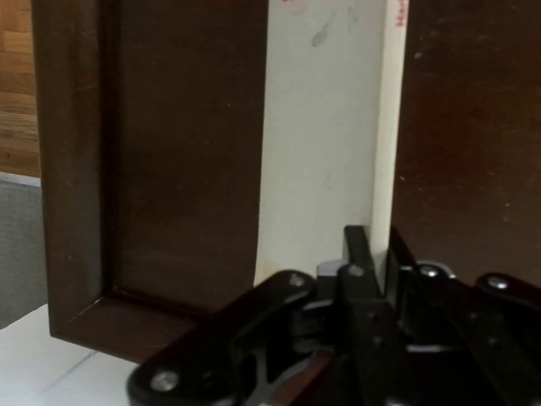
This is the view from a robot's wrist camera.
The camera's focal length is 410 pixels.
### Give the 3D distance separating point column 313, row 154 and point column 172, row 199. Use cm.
11.9 centimetres

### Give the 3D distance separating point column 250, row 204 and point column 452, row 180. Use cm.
12.1 centimetres

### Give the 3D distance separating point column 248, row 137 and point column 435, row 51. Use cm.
11.5 centimetres

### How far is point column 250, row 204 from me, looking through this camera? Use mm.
265 millimetres

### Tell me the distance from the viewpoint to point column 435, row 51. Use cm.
20.8 centimetres

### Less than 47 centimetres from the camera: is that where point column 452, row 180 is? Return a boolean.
true

